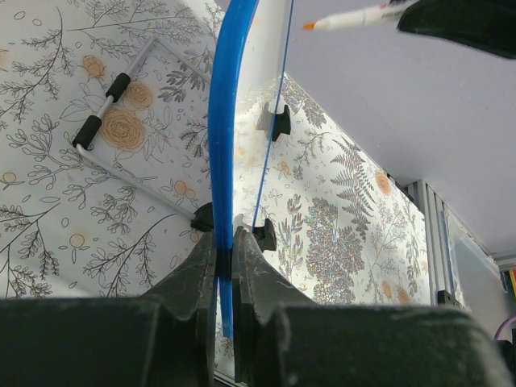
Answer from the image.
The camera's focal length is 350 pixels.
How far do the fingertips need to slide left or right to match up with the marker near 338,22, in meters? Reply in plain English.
0.064 m to the right or so.

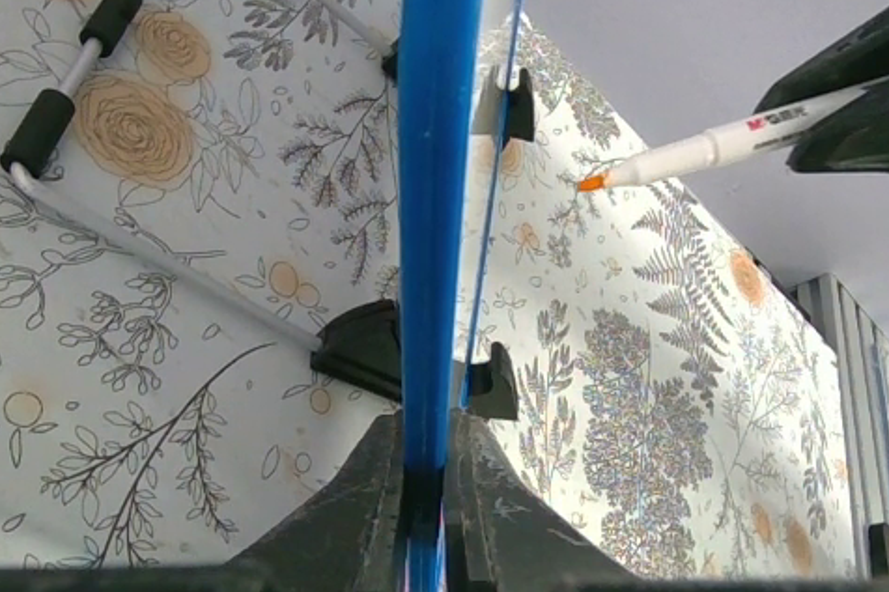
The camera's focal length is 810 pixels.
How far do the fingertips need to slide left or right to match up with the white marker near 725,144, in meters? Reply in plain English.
0.070 m to the right or so.

